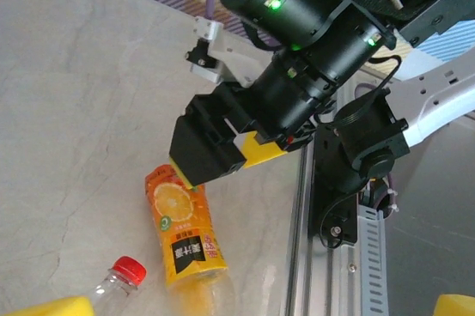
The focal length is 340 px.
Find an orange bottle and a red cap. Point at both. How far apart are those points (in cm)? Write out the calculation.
Orange bottle: at (199, 284), depth ≈ 31.8 cm
Red cap: at (126, 266), depth ≈ 30.3 cm
Gap in the image plane ≈ 6.7 cm
Depth gap = 31.8 − 30.3 = 1.5 cm
Distance = √(gap in the image plane² + depth gap²) = √(6.7² + 1.5²) = 6.9 cm
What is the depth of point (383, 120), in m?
0.373
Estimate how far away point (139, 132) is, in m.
0.429
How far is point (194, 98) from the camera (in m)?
0.262
